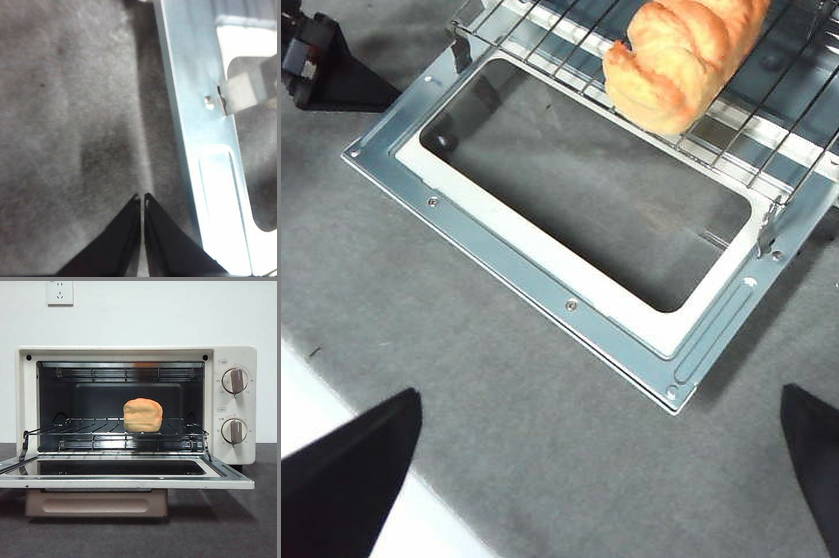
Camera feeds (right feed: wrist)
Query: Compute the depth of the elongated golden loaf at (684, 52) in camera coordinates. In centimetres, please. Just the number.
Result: 25.1
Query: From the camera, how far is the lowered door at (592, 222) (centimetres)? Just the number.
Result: 37.1
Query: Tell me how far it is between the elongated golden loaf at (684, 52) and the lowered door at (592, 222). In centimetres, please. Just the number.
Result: 14.4
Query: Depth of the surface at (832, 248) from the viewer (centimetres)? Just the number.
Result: 32.6
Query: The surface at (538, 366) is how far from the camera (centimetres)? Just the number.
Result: 34.3
